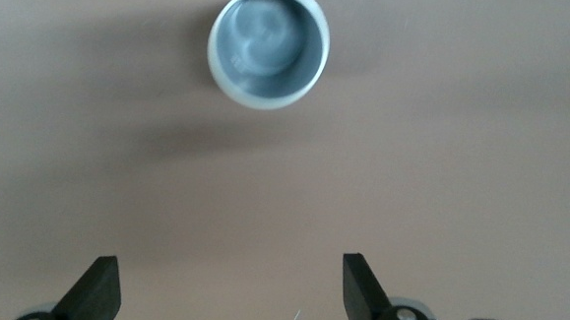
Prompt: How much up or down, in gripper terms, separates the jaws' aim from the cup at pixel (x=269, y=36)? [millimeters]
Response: 114 mm up

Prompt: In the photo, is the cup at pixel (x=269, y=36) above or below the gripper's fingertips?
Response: above

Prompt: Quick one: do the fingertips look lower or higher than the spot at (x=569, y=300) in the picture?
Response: higher

